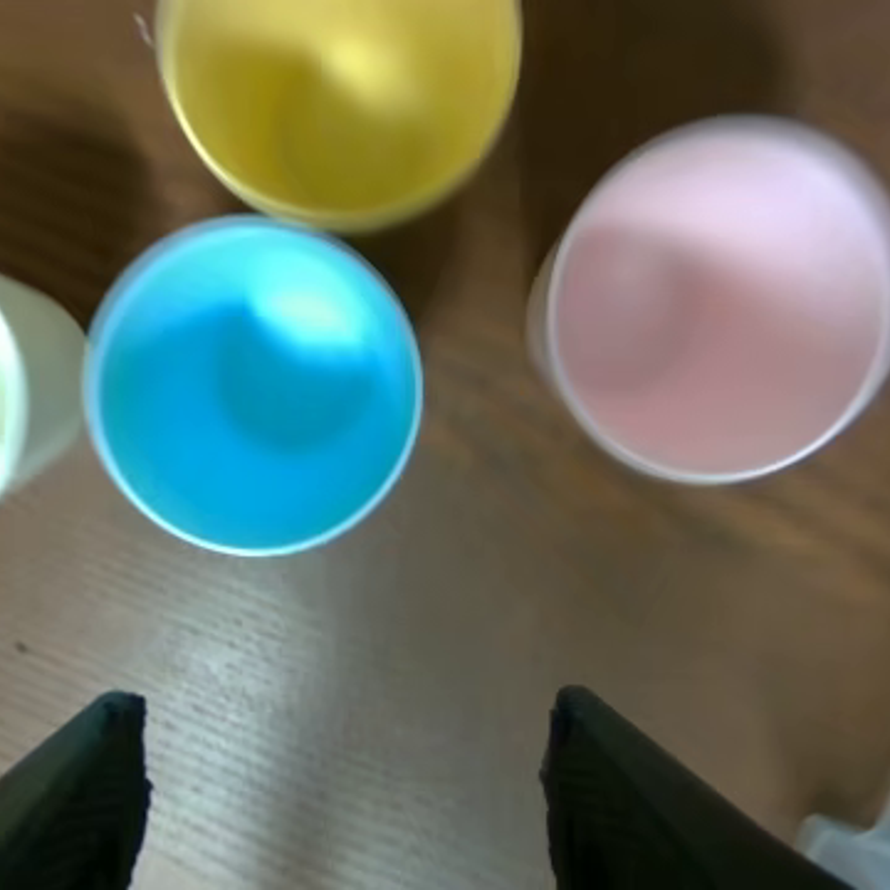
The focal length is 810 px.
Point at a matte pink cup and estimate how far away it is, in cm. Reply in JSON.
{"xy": [720, 297], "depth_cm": 23.8}
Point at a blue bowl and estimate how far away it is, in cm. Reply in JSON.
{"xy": [253, 367], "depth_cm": 26.4}
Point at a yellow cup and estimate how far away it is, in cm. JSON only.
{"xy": [339, 97], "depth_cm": 25.2}
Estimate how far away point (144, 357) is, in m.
0.203
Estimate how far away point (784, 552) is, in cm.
26.5
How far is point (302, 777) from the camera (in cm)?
28.7
